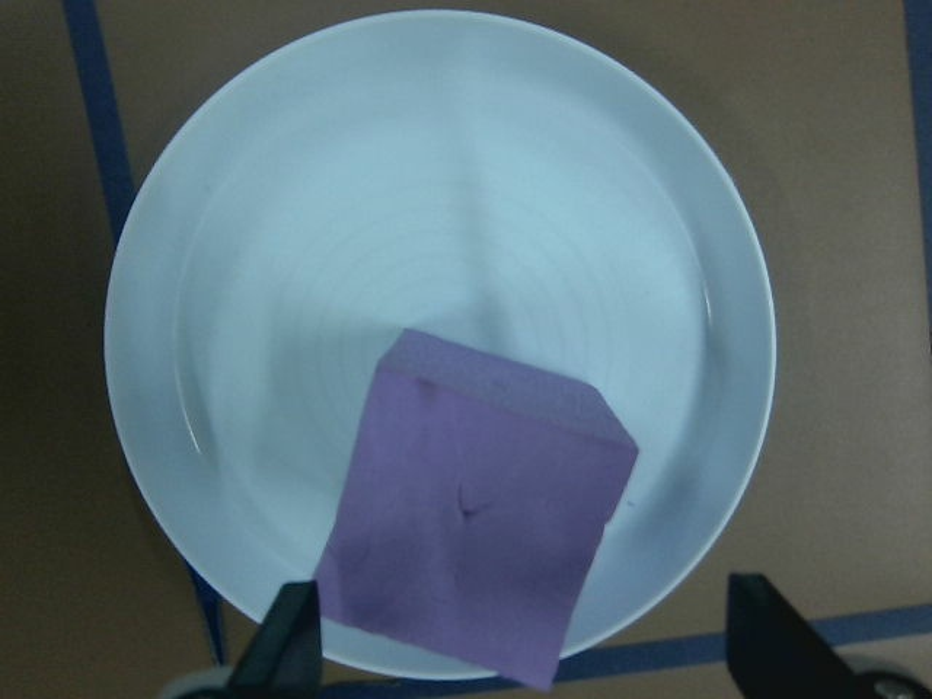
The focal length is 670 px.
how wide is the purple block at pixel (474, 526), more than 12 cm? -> no
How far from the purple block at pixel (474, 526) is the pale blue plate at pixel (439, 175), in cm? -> I get 11 cm.
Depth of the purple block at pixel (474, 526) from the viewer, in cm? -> Around 15 cm.
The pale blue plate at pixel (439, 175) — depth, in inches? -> I'd estimate 8 in.
